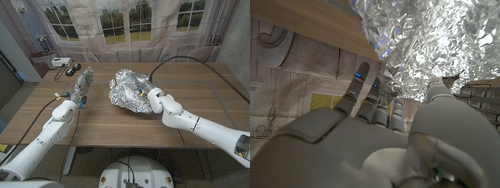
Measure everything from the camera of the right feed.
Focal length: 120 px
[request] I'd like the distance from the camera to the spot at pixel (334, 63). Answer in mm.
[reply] That's 497 millimetres.
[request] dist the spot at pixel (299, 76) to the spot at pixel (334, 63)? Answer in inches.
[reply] Approximately 5.2 inches.
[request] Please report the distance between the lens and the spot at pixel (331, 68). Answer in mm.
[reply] Depth: 494 millimetres.
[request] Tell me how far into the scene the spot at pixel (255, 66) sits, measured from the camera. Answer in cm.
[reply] Roughly 43.0 centimetres from the viewpoint.
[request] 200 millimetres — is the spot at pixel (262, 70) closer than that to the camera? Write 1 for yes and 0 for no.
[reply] 0
